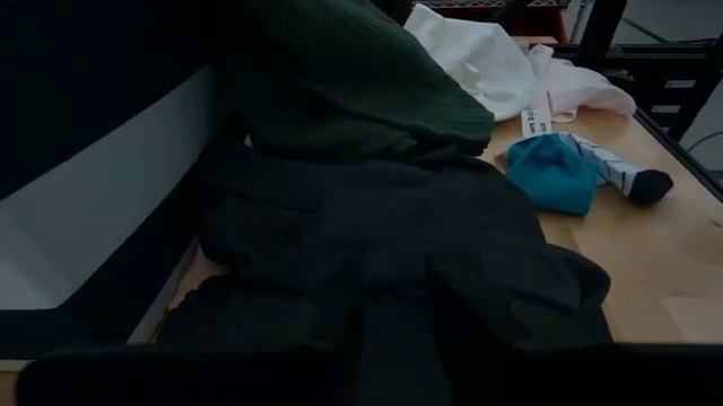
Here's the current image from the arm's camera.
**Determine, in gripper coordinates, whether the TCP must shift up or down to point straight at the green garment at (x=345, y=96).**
Up.

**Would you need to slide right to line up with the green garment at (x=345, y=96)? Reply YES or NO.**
NO.

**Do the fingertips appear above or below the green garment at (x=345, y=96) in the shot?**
Below.

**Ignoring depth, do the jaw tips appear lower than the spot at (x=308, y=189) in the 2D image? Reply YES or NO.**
YES.

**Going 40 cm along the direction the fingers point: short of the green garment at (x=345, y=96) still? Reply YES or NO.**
NO.

